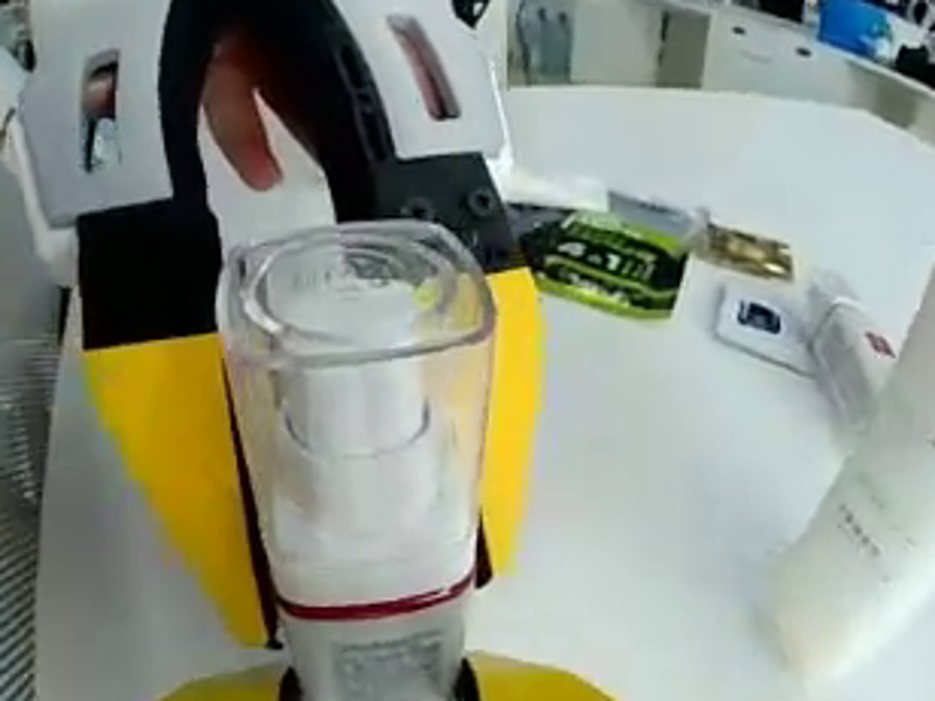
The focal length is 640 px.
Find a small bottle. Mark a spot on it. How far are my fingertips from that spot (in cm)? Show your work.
Where the fingertips would meet: at (432, 647), depth ≈ 12.8 cm
Small bottle: at (359, 329), depth ≈ 6.3 cm
Ahead = object depth - fingertip depth = 6.3 - 12.8 = -6.5 cm
Right of the fingertips ≈ -1.3 cm
Down from the fingertips ≈ -6.1 cm
Straight-line distance = √(ahead² + right² + down²) = √((-6.5)² + (-1.3)² + (-6.1)²) = 9.0 cm
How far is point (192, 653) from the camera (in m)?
0.157
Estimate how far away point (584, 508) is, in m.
0.195
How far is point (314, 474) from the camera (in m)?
0.069
